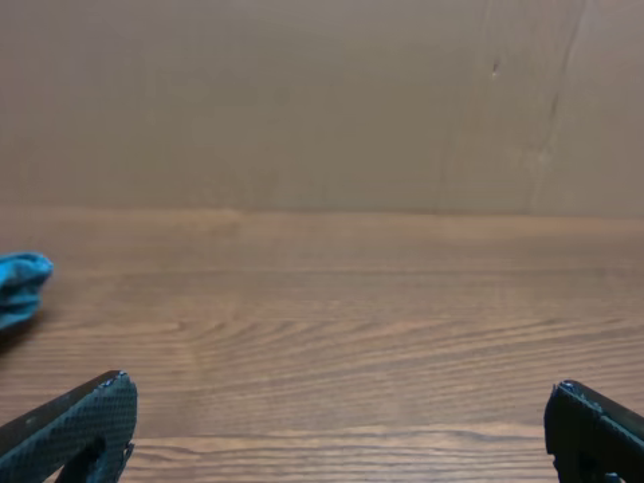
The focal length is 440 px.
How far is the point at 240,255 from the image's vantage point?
0.515 metres

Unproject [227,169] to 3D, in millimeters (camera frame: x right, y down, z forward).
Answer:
(-129, -98, 605)

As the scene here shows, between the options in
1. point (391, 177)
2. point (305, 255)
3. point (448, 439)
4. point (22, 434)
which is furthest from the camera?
point (391, 177)

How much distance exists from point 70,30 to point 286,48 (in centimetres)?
25.0

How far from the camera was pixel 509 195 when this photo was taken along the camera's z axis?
2.120 ft

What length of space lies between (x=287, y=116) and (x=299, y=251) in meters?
0.185

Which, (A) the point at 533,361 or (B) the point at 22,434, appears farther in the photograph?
(A) the point at 533,361

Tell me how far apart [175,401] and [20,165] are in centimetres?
44.3

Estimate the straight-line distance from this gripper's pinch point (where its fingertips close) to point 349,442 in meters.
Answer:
0.230

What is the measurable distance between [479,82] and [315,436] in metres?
0.490

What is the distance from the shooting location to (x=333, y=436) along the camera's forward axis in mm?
303

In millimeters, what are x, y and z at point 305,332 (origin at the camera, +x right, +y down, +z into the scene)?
(-15, 83, 399)

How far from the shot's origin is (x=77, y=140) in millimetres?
576

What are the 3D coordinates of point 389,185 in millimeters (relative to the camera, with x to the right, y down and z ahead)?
(99, -81, 629)

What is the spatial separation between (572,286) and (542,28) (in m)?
0.332

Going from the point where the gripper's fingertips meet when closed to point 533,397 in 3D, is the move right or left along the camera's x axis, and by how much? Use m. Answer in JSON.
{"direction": "right", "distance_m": 0.165}

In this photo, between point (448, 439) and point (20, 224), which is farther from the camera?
point (20, 224)

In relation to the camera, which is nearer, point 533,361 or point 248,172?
point 533,361

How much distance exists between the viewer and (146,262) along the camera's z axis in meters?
0.492

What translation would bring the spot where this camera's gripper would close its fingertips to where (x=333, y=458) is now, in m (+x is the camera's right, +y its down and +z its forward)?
(0.004, 0.110, 0.194)

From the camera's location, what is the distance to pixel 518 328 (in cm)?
41.5

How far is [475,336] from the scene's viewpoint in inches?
15.86

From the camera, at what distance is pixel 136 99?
0.558 m

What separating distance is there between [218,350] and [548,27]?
0.558 meters

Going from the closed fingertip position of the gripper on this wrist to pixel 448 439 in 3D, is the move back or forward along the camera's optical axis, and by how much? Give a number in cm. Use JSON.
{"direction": "forward", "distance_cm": 20.8}

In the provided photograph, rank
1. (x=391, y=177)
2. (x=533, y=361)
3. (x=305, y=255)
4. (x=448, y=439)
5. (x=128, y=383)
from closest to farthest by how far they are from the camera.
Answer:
(x=128, y=383) → (x=448, y=439) → (x=533, y=361) → (x=305, y=255) → (x=391, y=177)

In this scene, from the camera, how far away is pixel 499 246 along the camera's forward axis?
564 millimetres
